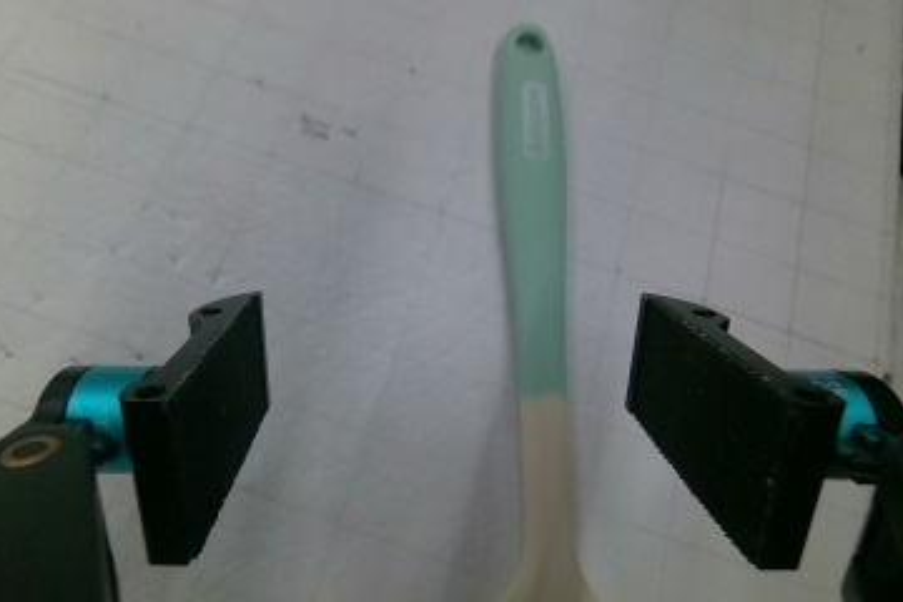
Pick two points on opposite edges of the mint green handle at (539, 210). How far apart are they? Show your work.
Real size ≈ 1.7 cm
Opposite edges: (501, 212), (566, 210)
Size in the image = √((566 − 501)² + (212 − 210)²) = 65 px
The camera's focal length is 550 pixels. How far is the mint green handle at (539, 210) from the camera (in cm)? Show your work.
Distance = focal length × real size ÷ size in the image = 550 × 1.7 ÷ 65 = 14.4 cm
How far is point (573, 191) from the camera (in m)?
0.15
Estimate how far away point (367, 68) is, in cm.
15.4
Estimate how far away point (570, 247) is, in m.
0.14
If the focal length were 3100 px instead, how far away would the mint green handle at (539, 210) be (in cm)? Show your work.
Distance = focal length × real size ÷ size in the image = 3100 × 1.7 ÷ 65 = 81.1 cm
